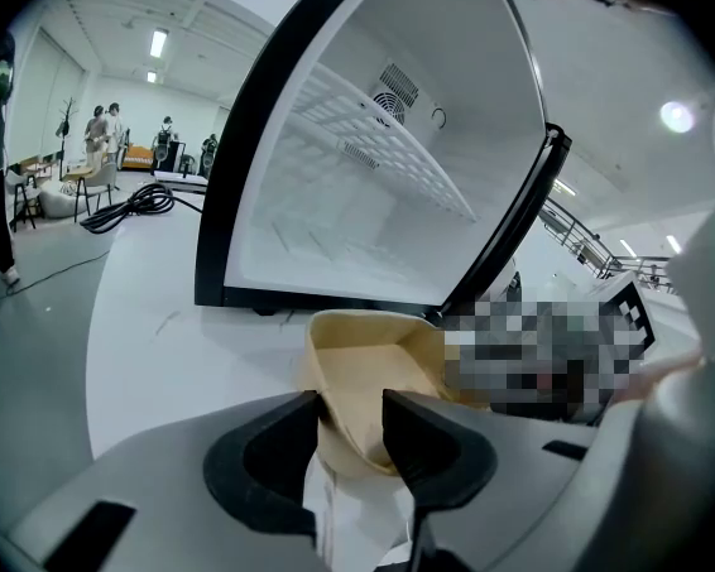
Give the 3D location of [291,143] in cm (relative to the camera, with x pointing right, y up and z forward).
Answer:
(-9.9, 22.1, 24.7)

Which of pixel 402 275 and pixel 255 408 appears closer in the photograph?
pixel 255 408

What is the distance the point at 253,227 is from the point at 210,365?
16.7 cm

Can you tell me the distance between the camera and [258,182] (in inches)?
3.90

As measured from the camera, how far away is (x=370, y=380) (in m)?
0.141

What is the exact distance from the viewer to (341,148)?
0.293 meters

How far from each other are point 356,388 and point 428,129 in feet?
1.616

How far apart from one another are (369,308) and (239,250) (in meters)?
0.171

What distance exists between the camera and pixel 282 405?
0.070 metres

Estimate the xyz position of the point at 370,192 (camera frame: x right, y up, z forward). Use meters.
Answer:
(0.028, 0.194, 0.376)

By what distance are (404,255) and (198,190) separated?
2.351 metres

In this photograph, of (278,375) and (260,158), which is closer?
(260,158)

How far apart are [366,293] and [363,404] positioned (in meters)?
0.128

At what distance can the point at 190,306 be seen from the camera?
0.463ft

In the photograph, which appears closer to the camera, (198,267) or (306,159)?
(198,267)

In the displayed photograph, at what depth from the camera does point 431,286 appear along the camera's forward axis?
1.270 feet

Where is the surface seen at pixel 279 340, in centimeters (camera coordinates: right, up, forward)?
(-7.6, -5.3, 17.2)

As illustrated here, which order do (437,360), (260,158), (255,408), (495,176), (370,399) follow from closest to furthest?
(255,408) → (260,158) → (370,399) → (437,360) → (495,176)

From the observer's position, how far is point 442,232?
378 mm

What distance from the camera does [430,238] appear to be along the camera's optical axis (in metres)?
0.398

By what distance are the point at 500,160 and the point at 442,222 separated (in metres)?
0.175

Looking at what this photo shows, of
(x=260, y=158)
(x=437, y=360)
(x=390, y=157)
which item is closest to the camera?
(x=260, y=158)

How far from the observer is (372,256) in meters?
0.362
